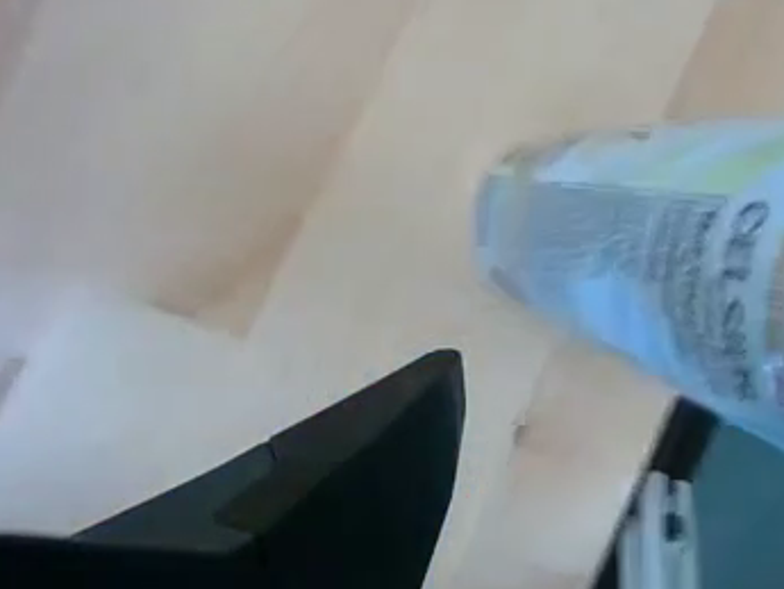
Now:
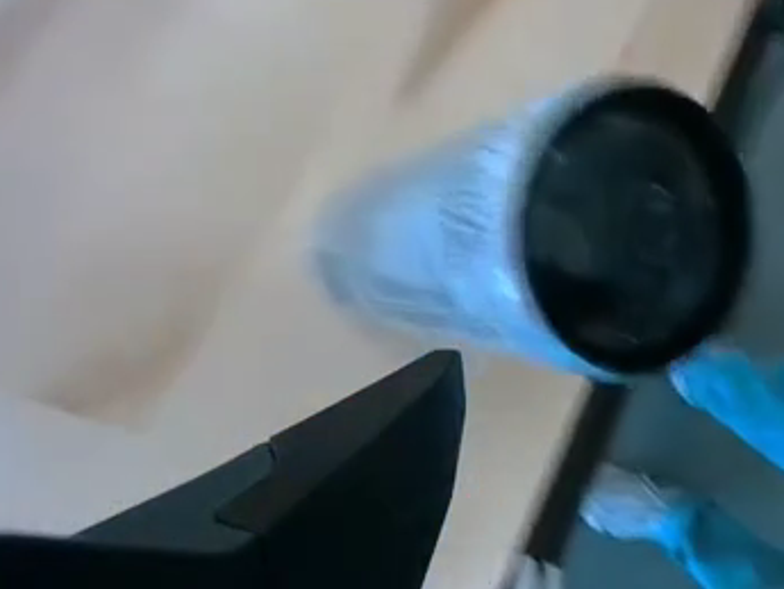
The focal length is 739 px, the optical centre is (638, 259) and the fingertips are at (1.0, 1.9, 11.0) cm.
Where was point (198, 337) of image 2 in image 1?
[288, 242]
